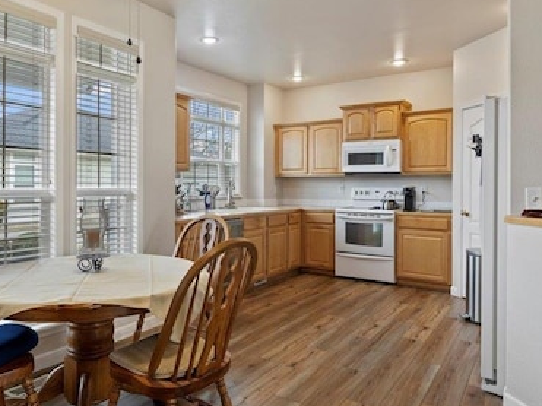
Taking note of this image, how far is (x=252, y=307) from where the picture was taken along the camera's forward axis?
4401 mm

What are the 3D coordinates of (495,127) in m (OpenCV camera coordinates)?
(1.35, -0.46, 2.70)

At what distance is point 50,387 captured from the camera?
2225mm

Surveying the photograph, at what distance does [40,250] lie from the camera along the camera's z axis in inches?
110

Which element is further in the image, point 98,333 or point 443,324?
point 443,324

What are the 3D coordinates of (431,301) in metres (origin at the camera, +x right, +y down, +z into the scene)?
(1.66, 1.02, 4.70)

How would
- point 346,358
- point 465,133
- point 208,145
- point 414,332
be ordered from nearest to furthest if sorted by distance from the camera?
point 346,358 → point 414,332 → point 465,133 → point 208,145

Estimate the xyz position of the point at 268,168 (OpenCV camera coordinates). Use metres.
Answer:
(-0.07, -0.53, 6.42)

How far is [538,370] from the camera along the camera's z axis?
7.52ft

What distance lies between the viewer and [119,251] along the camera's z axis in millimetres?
3348

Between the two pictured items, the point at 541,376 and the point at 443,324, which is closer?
the point at 541,376

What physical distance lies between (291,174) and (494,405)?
4.32 m

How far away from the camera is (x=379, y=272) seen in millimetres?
5471

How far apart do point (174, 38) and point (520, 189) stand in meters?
2.91

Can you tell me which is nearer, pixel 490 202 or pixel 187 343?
pixel 187 343

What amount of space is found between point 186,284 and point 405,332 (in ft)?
8.66

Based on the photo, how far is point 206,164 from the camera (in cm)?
571

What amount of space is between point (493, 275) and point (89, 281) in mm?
2298

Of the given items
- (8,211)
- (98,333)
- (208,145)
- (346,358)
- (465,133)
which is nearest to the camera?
(98,333)

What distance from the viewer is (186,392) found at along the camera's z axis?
1743 mm

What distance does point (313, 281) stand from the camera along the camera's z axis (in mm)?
5644

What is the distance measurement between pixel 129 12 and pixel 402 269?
13.5 feet

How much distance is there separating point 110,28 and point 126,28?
16 cm
